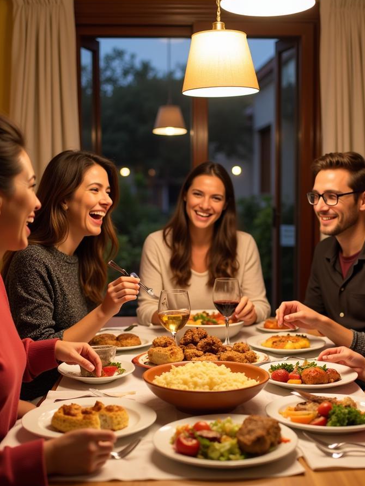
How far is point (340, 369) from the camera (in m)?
1.805
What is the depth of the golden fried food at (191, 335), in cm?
205.6
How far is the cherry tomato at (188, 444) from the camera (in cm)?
122.4
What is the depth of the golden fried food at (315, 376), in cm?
172.2
